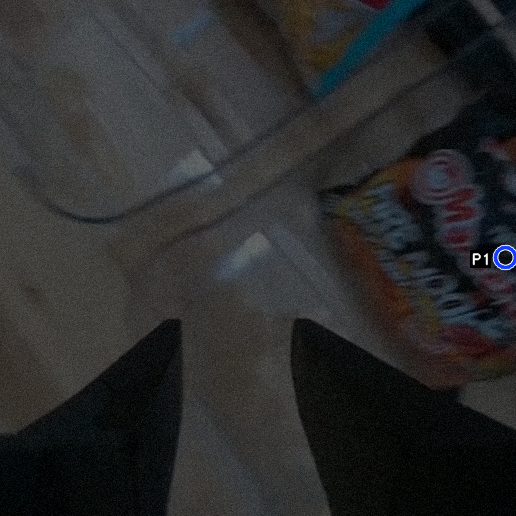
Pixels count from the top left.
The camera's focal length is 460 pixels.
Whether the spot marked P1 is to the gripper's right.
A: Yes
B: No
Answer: A
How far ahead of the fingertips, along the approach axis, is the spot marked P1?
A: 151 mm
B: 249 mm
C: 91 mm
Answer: C
